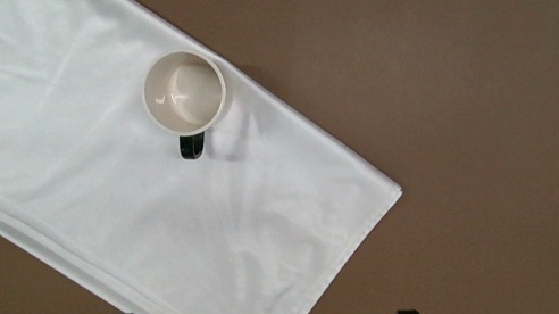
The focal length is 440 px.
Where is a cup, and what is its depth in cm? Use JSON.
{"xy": [184, 88], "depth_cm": 56.4}
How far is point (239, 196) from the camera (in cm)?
58.1
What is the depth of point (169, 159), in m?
0.58
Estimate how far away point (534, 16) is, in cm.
55.3
